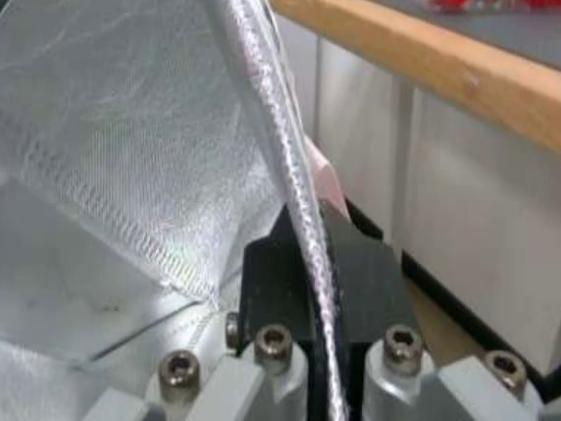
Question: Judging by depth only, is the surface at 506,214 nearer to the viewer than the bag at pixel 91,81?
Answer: no

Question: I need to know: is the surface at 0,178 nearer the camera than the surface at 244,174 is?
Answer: yes

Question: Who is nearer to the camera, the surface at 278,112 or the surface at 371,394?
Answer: the surface at 371,394

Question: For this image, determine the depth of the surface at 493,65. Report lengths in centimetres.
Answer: 28.5 cm

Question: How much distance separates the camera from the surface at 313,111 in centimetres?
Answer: 155.8 cm

